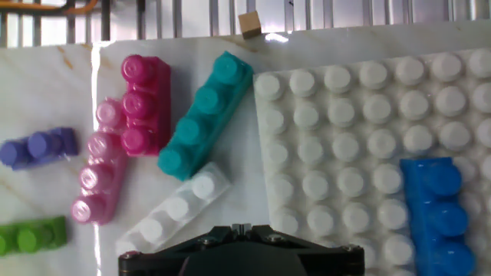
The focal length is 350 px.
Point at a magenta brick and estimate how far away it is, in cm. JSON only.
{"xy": [143, 103], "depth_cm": 31.5}
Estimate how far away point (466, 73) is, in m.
0.312
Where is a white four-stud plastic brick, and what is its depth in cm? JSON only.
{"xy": [176, 208], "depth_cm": 32.9}
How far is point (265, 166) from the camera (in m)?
0.333
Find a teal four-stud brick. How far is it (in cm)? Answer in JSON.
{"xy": [205, 115], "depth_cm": 31.9}
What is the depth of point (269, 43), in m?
0.364
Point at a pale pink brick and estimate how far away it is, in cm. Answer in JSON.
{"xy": [100, 165], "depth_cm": 34.1}
